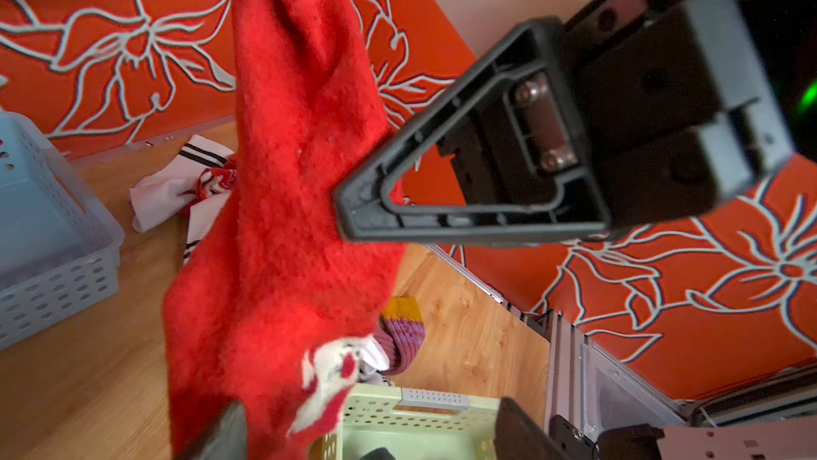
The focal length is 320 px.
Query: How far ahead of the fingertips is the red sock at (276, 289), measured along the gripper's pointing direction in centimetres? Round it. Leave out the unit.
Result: 2
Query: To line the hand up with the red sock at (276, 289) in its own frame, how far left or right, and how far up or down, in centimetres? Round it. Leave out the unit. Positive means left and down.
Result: (3, -3)
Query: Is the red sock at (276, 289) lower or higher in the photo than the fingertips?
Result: higher
